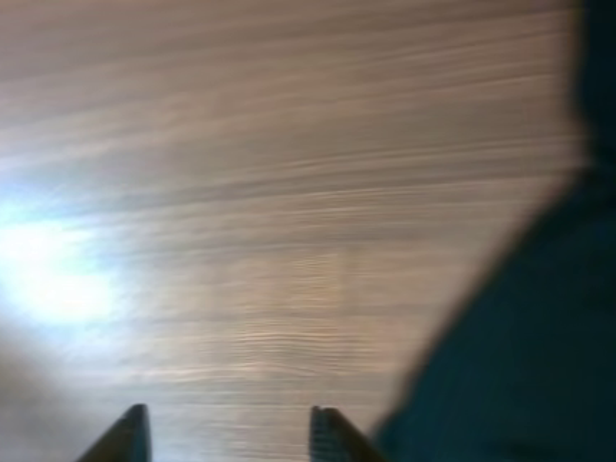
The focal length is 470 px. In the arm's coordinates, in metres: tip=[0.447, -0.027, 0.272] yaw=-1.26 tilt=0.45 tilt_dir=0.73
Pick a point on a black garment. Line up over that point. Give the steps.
Black garment: at (547, 425)
Spot straight below the gripper: (312, 293)
Offset right in the picture ≈ 0.171 m
Offset up in the picture ≈ -0.092 m
Picture right, in the arm's axes = (cos(yaw), sin(yaw)) = (cos(-1.26), sin(-1.26)) = (0.306, -0.952)
Picture up, in the arm's axes = (-sin(yaw), cos(yaw)) = (0.952, 0.306)
Move = offset right · picture right + offset up · picture up = 0.171 · (0.306, -0.952) + (-0.092) · (0.952, 0.306) = (-0.035, -0.191) m
Target = tip + move = (0.447, -0.027) + (-0.035, -0.191) = (0.412, -0.218) m
Distance to move = √((-0.035)² + (-0.191)²) = 0.194 m
Lined up already (within 0.02 m)? 0.194 ≥ 0.02, so no
